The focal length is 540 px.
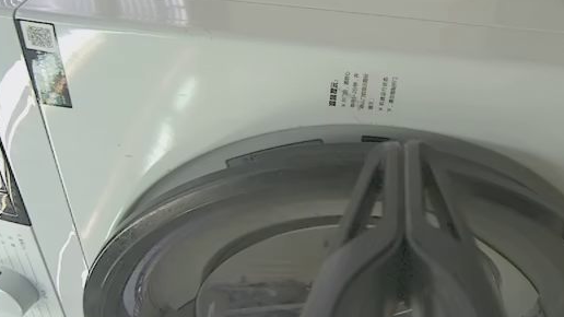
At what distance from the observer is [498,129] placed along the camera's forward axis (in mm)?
373

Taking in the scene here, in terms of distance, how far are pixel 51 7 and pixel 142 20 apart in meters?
0.065

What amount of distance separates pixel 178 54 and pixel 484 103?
0.218m

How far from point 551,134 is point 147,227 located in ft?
1.020

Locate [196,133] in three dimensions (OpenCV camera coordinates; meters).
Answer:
(-0.062, -0.019, 0.417)

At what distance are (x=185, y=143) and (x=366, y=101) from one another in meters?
0.142

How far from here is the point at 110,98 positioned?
1.351 feet

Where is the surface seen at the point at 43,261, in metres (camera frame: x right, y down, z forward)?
(-0.210, 0.092, 0.536)

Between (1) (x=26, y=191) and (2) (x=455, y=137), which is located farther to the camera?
(1) (x=26, y=191)

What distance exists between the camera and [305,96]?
0.383 metres

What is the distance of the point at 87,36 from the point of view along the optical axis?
15.29 inches

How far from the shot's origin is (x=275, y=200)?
15.78 inches

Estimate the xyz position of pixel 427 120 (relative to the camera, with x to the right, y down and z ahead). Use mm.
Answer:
(105, -27, 376)

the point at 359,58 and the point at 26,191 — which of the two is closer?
the point at 359,58

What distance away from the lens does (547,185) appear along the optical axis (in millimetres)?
385

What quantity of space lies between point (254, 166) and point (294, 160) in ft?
0.099

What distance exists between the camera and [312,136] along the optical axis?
0.401 m

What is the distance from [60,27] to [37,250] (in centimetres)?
22.9

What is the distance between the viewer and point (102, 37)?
0.386 m

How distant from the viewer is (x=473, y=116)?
0.370 meters
